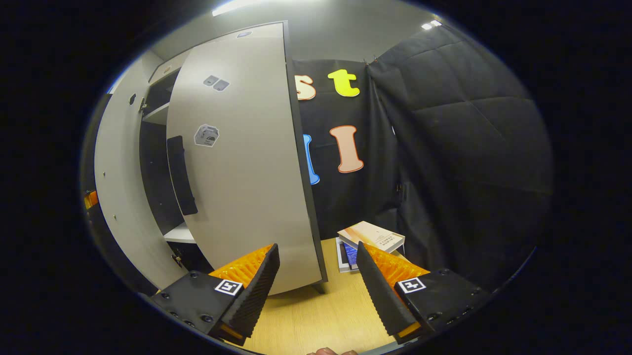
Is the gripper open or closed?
The gripper is open, with a clear gap between its two fingers.
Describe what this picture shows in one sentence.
A fisheye view from a gripper shows a light wooden surface with a pale cabinet-like unit on the left, a couple of book-like items near the back, and colourful letter shapes on a black cloth backdrop.
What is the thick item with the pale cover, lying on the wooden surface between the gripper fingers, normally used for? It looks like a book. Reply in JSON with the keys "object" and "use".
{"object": "book", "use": "reading"}
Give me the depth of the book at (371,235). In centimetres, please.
Around 60.1 cm.
